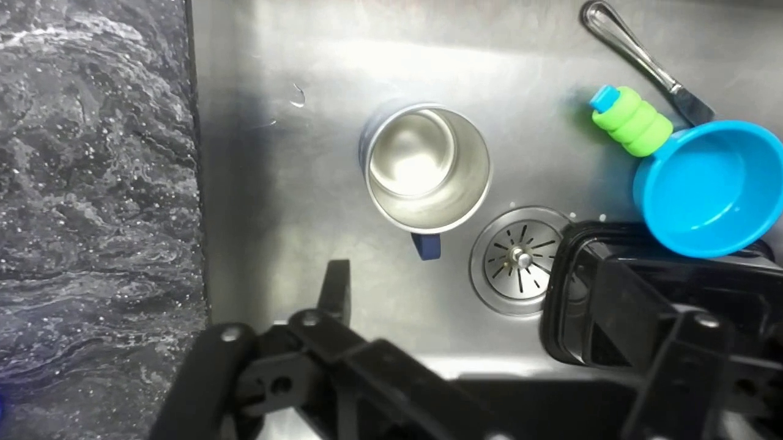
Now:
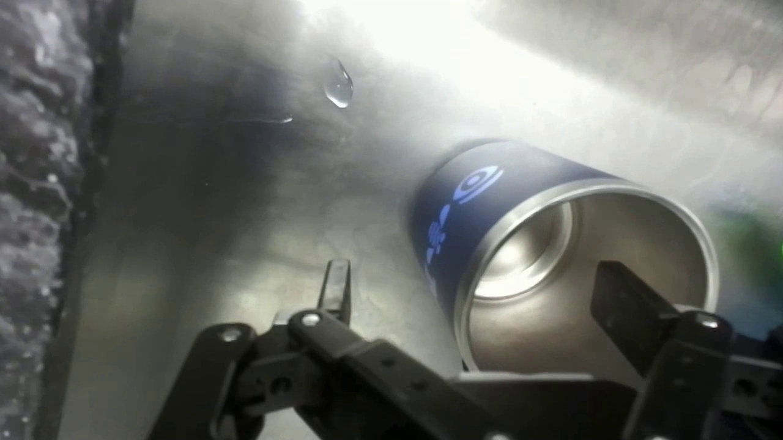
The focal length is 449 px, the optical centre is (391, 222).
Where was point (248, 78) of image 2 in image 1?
[247, 105]
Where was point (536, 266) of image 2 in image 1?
[443, 168]
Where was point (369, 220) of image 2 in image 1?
[336, 167]
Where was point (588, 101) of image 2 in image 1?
[441, 61]
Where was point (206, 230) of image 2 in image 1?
[248, 196]
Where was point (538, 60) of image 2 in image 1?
[403, 47]
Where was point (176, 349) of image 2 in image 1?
[250, 271]
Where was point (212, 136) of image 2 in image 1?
[236, 142]
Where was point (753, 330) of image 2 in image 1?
[607, 174]
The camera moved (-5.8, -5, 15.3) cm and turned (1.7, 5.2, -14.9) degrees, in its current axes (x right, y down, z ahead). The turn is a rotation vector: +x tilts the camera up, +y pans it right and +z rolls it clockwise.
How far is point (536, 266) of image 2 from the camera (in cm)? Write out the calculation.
In image 1: (443, 168)
Lens distortion: small
Without the rotation = (443, 168) rotated by (-1.7, -5.2, 14.9) degrees = (413, 191)
Parallax in x = 413 - 536 = -123 px
Pixels from centre = 413 - 391 = 22 px
Depth = (focal length * move right - pixels from centre * move ahead) / parallax = (449 * (-5.8) - 22 * 15.3) / (-123) = (-2604.2 - 336.6) / (-123) = -2940.8 / (-123) = 23.9 cm
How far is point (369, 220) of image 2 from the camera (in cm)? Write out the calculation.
In image 1: (336, 167)
Lens distortion: small
Without the rotation = (336, 167) rotated by (-1.7, -5.2, 14.9) degrees = (309, 162)
Parallax in x = 309 - 369 = -60 px
Pixels from centre = 309 - 391 = -82 px
Depth = (focal length * move right - pixels from centre * move ahead) / parallax = (449 * (-5.8) - (-82) * 15.3) / (-60) = (-2604.2 - (-1254.6)) / (-60) = -1349.6 / (-60) = 22.5 cm
